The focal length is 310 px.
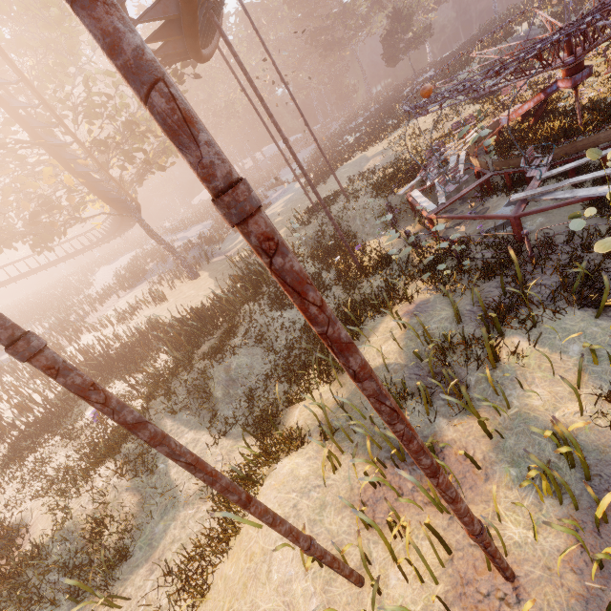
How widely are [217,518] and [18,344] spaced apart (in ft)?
24.3

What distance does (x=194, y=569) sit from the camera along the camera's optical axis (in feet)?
22.3

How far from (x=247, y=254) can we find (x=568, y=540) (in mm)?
21454

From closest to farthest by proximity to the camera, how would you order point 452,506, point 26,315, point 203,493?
1. point 452,506
2. point 203,493
3. point 26,315

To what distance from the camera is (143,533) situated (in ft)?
26.1

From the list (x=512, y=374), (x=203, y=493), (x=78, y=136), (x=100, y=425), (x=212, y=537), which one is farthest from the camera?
(x=78, y=136)

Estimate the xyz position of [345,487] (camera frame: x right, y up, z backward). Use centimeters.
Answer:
(79, -364, -611)

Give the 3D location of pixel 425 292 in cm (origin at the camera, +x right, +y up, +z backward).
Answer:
(385, 41, -983)

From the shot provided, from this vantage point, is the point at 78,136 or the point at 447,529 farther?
the point at 78,136

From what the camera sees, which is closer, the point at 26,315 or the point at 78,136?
the point at 26,315

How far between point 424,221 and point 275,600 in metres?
12.6

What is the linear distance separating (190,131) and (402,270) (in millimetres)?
10631

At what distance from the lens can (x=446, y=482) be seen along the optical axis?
8.78ft

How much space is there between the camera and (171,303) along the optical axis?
2123 centimetres

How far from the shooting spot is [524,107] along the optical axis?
12664mm

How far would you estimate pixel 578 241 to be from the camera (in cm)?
752

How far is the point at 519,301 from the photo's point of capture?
7258mm

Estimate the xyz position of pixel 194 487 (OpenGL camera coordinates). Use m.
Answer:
(-3.06, -5.01, -8.41)

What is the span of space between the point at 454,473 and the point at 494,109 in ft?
62.0

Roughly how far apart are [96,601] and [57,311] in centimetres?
3350

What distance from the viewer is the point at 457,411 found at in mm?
6266

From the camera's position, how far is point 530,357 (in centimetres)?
615

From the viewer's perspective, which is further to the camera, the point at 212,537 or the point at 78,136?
the point at 78,136
